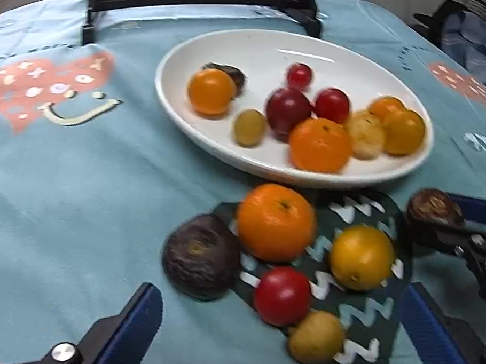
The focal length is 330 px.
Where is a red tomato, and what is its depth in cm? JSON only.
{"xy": [281, 295], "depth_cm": 15.6}
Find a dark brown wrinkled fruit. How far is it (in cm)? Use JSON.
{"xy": [201, 252], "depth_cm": 16.7}
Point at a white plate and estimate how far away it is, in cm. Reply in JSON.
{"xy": [264, 55], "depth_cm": 35.8}
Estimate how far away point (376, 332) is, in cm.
17.4
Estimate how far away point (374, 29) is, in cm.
54.6
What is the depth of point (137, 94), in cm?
27.6
